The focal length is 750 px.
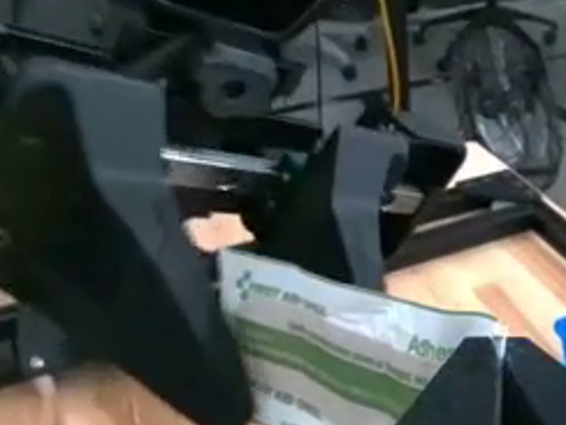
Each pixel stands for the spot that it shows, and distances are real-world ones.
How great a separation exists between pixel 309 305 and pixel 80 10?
0.111 metres

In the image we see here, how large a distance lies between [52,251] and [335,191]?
0.220ft

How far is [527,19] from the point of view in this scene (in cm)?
326.2

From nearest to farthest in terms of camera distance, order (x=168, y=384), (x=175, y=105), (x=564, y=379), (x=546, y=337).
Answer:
(x=564, y=379) → (x=168, y=384) → (x=175, y=105) → (x=546, y=337)

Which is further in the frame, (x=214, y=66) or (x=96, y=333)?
(x=214, y=66)

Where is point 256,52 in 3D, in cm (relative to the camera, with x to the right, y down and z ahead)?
(-0.6, -4.4, 21.2)

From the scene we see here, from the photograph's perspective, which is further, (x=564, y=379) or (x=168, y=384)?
(x=168, y=384)

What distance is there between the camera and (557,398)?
0.255 feet

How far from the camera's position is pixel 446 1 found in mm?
3463

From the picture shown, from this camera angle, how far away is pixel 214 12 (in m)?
0.201

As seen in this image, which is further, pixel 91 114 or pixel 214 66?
pixel 214 66

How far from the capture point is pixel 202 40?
0.658 feet

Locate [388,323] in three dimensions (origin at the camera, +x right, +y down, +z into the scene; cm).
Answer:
(1.8, 1.9, 12.6)

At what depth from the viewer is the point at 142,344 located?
0.157 metres

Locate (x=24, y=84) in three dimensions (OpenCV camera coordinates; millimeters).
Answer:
(-48, -24, 156)

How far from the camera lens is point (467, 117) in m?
2.074

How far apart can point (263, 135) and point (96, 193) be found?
0.068 metres

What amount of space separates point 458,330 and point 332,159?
8.9cm

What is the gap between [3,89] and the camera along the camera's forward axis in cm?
16.1

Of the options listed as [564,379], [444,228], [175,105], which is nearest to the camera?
[564,379]

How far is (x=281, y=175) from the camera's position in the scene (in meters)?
0.217

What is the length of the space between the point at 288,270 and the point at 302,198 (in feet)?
0.220

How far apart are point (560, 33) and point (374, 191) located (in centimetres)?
352.3
